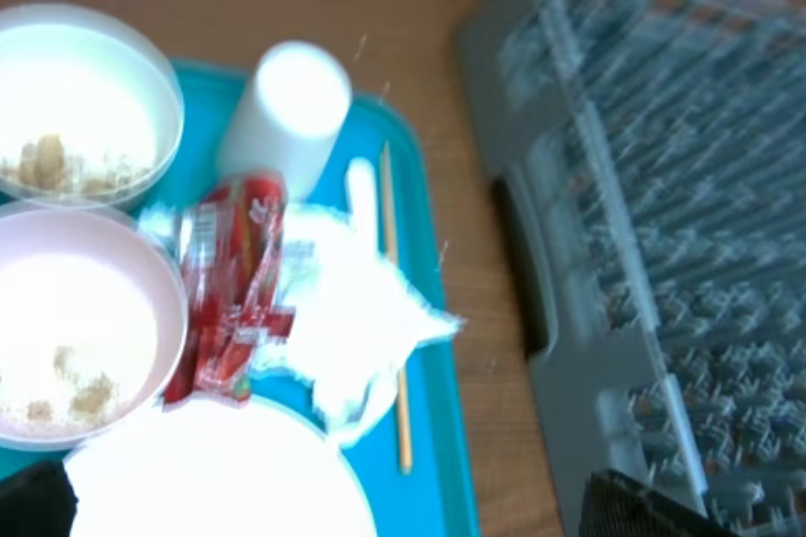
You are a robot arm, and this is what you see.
To be level with the red shiny wrapper at 230,255, the gripper must still advance 22 cm.
For the fingers to line up with the bowl at 56,83, the hand should shift 15 cm to the left.
To reach the red shiny wrapper at 230,255, the hand has to go left.
The bowl at 56,83 lies ahead of the gripper tips, along the gripper axis, by 26 cm.
